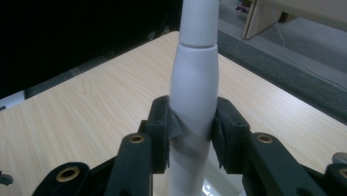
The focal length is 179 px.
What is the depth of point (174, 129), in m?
0.089
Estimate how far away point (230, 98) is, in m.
0.396
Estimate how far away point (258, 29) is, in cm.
146.2
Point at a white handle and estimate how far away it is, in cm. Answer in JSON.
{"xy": [195, 82], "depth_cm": 8.0}
